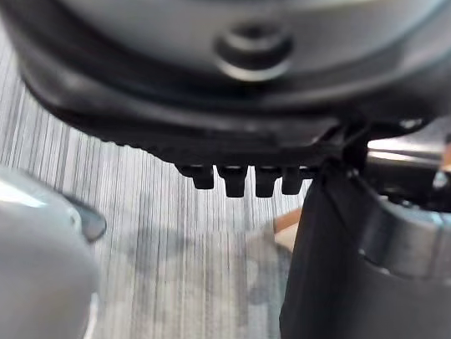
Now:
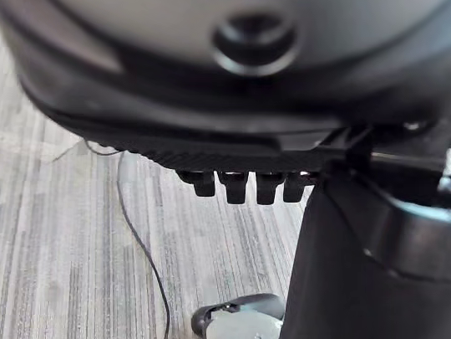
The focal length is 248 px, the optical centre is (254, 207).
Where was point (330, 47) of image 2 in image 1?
moved
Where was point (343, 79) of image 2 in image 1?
moved
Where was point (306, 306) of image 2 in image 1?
on the gripper
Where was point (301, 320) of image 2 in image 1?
on the gripper
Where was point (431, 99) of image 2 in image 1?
on the gripper
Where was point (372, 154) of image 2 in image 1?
moved
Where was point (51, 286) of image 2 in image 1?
out of view
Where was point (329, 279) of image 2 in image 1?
on the gripper
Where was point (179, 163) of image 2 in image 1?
on the gripper
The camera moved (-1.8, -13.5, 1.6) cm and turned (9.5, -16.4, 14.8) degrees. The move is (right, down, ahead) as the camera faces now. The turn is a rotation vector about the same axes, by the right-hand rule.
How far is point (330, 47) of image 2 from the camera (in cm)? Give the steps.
Same point in image 1: it moved, so can't triangulate
Depth by eye ≈ 4.5 cm
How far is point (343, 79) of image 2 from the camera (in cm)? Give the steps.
Same point in image 1: it moved, so can't triangulate
Depth by eye ≈ 4.8 cm
